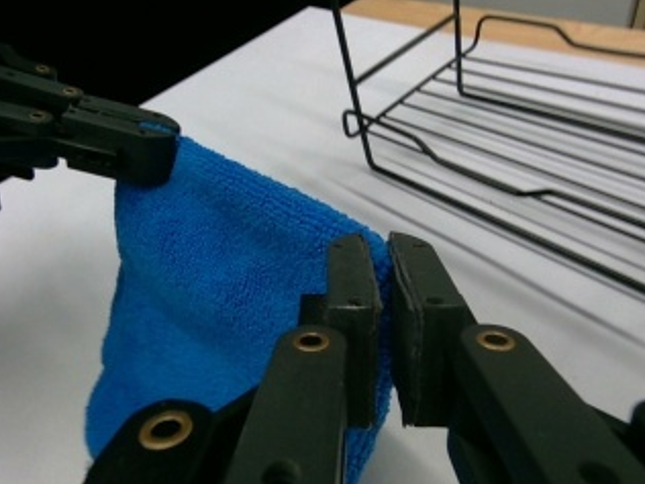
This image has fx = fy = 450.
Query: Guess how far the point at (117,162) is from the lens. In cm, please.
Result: approximately 17.3 centimetres
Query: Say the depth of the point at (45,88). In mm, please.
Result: approximately 180 millimetres
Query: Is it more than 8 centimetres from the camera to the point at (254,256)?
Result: yes
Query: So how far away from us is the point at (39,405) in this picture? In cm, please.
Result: approximately 24.3 centimetres
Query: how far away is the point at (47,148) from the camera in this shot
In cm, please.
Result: approximately 16.7 centimetres
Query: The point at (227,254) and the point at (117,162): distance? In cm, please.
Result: approximately 5.8 centimetres
